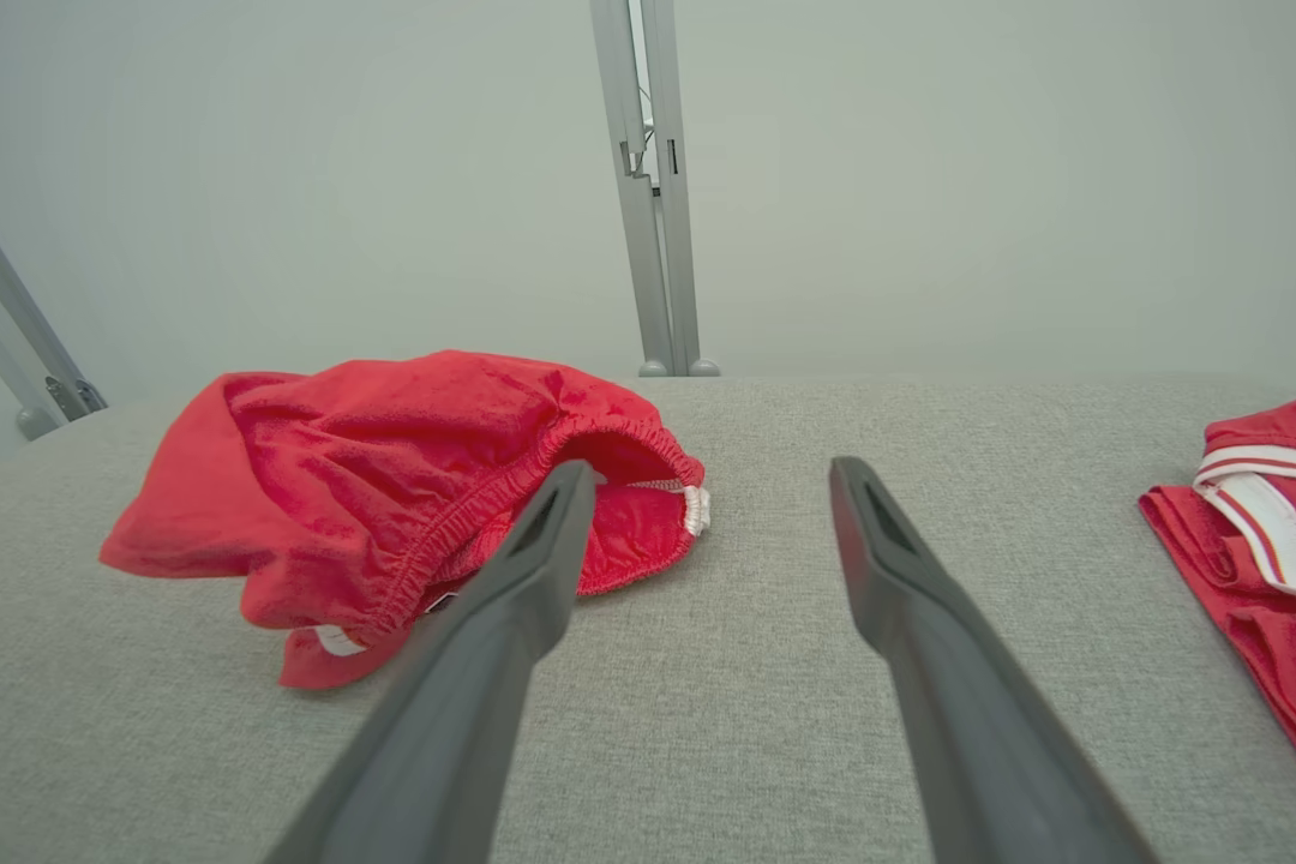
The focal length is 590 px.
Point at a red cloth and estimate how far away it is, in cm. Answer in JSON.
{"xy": [345, 478], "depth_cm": 21.4}
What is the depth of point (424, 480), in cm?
23.8
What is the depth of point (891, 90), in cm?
57.7
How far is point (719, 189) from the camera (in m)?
0.654
